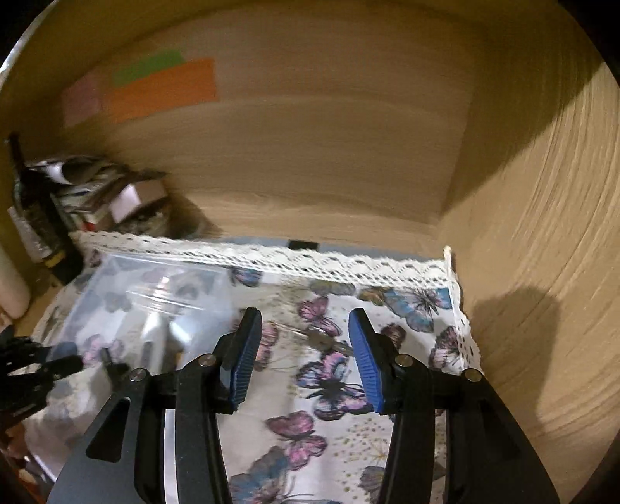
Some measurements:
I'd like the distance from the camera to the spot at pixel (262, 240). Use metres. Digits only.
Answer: 0.327
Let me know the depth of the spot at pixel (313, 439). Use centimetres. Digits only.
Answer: 16.1
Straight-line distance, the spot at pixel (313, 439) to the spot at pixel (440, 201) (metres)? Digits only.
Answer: 0.326
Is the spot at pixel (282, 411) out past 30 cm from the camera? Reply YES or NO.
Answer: NO.
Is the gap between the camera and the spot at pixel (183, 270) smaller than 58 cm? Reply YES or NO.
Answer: YES.
